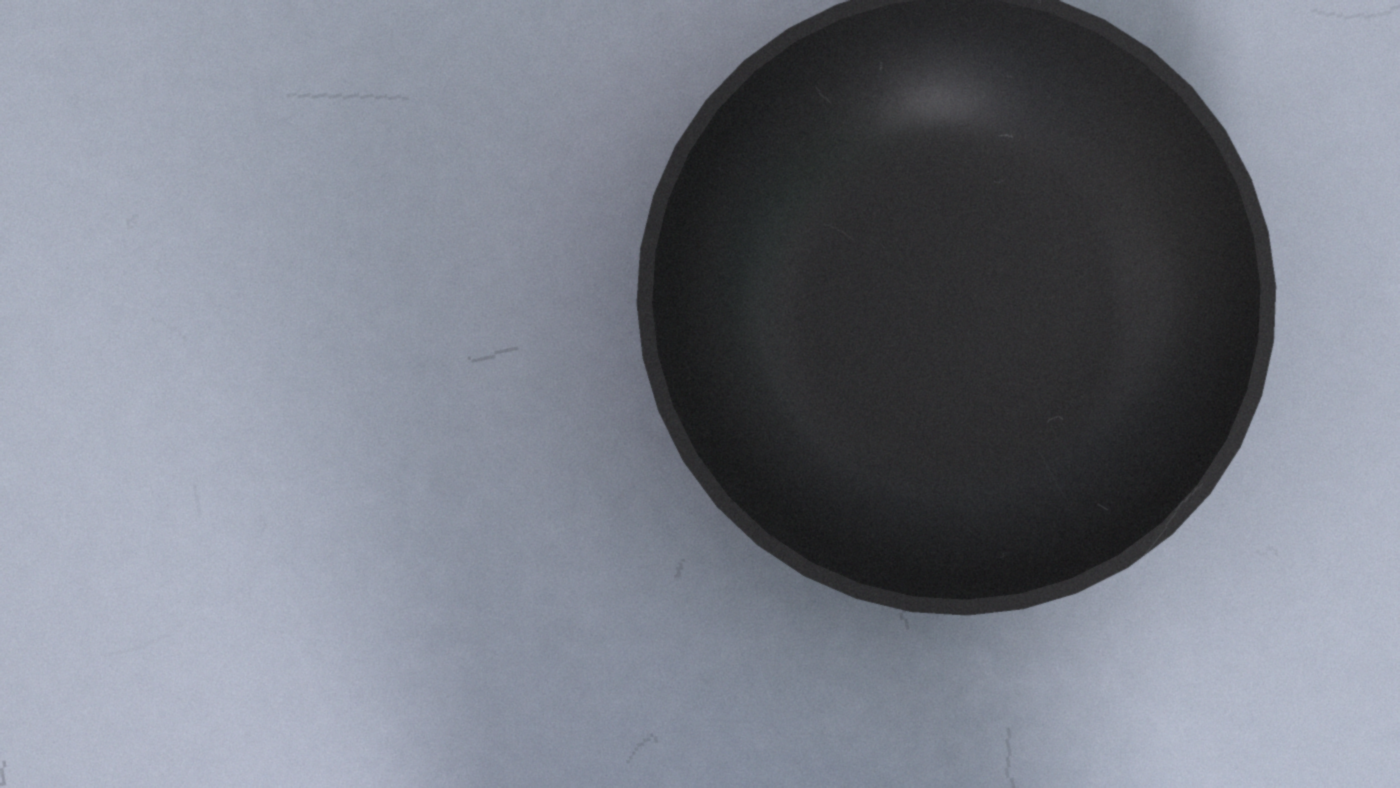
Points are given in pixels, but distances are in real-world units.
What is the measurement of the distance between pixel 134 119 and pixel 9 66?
2.8 cm

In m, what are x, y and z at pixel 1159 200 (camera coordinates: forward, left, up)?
(0.521, -0.091, 0.038)

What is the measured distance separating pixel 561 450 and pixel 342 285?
0.06m

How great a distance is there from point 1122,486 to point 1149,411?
0.055ft

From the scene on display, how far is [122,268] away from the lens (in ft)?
1.76

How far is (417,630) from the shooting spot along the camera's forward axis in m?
0.53

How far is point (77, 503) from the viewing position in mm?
531

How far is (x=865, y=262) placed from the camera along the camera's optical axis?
53.0 cm

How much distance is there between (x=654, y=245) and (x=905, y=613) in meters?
0.09

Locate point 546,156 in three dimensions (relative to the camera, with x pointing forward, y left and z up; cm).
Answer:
(53.7, 3.1, 4.8)

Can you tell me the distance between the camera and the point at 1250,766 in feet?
1.72

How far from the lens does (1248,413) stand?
1.646ft

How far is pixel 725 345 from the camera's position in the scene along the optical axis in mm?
521

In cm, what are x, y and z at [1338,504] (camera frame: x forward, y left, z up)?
(52.8, -12.7, -2.2)

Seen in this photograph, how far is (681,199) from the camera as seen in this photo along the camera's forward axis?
20.12 inches

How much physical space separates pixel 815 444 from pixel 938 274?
4.2 centimetres

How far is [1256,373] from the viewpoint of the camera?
50.2 cm
